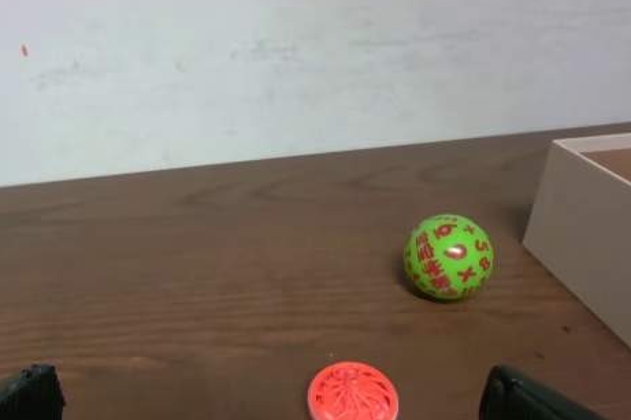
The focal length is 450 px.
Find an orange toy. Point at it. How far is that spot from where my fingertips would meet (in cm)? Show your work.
Where the fingertips would meet: pixel (258, 389), depth ≈ 9.5 cm
Orange toy: pixel (352, 394), depth ≈ 25.9 cm
Ahead = object depth - fingertip depth = 25.9 - 9.5 = 16.4 cm
Right of the fingertips ≈ 5.3 cm
Down from the fingertips ≈ 6.1 cm
Straight-line distance = √(ahead² + right² + down²) = √(16.4² + 5.3² + 6.1²) = 18.3 cm
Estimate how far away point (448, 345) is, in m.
0.318
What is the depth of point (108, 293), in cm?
39.1
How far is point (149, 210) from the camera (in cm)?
51.3
